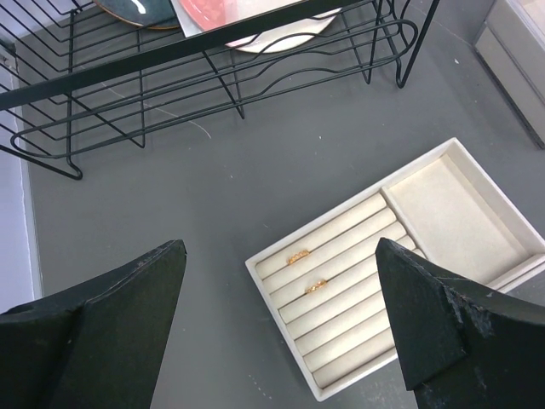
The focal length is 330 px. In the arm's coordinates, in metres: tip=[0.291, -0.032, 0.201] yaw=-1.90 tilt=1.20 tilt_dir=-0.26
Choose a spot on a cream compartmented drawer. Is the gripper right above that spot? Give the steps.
Cream compartmented drawer: pixel (439, 206)
Where the gripper would land: (313, 283)
Error right in the picture ~ 0.121 m
Error up in the picture ~ 0.070 m
Picture right, in the arm's axes = (cos(yaw), sin(yaw)) = (cos(-1.90), sin(-1.90)) = (-0.323, -0.946)
Picture up, in the arm's axes = (-sin(yaw), cos(yaw)) = (0.946, -0.323)
Move = error right * picture right + error up * picture up = 0.121 * (-0.323, -0.946) + 0.070 * (0.946, -0.323) = (0.027, -0.137) m
New position = tip + move = (0.291, -0.032) + (0.027, -0.137) = (0.318, -0.169) m
Length of the move = sqrt(0.027**2 + (-0.137)**2) = 0.140 m
Lined up (within 0.02 m)? 0.140 >= 0.02, so no
